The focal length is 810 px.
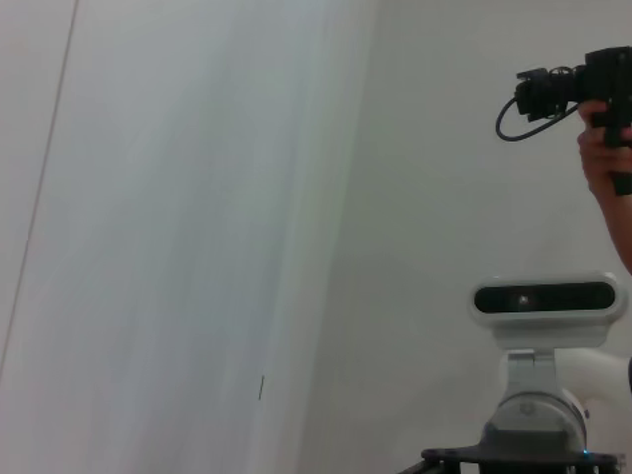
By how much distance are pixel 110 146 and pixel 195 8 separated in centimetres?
22.6

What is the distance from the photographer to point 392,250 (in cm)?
160.7

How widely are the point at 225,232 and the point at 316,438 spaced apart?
0.65 m

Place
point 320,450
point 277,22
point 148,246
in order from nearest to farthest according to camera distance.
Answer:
point 148,246 < point 277,22 < point 320,450

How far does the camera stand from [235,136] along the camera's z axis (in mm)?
1058

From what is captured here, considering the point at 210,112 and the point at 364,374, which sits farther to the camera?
the point at 364,374

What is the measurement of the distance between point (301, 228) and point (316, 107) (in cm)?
20.9

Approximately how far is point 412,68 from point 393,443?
29.19 inches

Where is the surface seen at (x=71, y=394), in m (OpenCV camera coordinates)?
(-0.230, 0.148, 0.761)

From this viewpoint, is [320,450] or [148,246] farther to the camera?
[320,450]

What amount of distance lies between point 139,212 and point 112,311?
4.15 inches

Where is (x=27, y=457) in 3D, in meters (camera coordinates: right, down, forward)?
(-0.252, 0.193, 0.708)

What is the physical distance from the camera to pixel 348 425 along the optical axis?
156.1 centimetres

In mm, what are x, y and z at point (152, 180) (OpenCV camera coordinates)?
(-173, -60, 853)

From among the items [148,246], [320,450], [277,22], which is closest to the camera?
[148,246]

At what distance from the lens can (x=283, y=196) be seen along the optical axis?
4.194ft

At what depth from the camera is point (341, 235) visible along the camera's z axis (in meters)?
1.63

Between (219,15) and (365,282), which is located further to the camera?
(365,282)

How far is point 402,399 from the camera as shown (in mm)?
1551

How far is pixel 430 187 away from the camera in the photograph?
161.4 centimetres

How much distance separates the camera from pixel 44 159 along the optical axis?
0.67 metres

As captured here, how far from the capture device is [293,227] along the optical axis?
135.4cm

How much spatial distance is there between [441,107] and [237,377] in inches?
29.20
